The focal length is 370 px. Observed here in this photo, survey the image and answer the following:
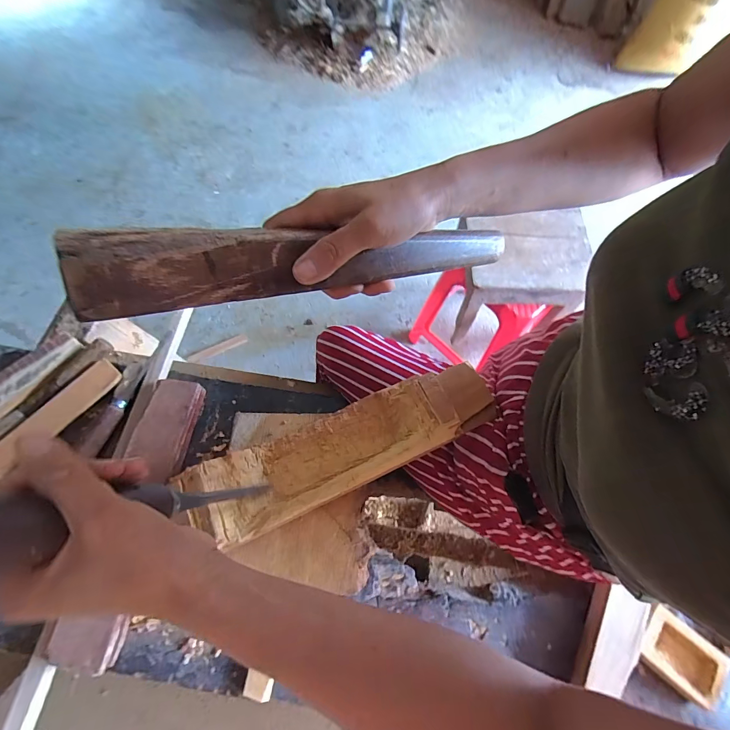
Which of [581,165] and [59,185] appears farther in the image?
[59,185]

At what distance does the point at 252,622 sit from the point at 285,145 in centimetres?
190.0

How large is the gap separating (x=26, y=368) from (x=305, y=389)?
430 millimetres

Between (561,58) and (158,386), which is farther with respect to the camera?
(561,58)

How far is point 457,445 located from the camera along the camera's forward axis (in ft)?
1.373

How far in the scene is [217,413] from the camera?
58.2 cm

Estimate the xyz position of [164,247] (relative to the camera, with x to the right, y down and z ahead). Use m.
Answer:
(-0.114, -0.067, 0.210)

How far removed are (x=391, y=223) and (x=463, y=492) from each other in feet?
1.100

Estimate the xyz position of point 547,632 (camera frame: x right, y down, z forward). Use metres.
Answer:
(0.236, 0.346, 0.478)

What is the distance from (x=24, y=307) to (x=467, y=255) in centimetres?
175.2

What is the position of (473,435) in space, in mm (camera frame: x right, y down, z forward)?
(117, 76, 399)

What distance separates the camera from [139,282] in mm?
209

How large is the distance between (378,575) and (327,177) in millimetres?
1652

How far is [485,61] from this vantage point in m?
1.961

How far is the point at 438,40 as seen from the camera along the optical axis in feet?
6.902

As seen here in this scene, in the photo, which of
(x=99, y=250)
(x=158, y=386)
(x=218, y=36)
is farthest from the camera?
(x=218, y=36)

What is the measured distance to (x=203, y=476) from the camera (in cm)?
37.8

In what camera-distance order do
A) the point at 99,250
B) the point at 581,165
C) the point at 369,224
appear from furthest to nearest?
the point at 581,165 > the point at 369,224 > the point at 99,250

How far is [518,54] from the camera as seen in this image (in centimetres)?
203.3

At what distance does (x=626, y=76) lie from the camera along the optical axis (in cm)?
189.0

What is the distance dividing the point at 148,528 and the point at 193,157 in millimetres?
1949

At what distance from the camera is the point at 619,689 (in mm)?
429

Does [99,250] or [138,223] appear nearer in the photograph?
[99,250]
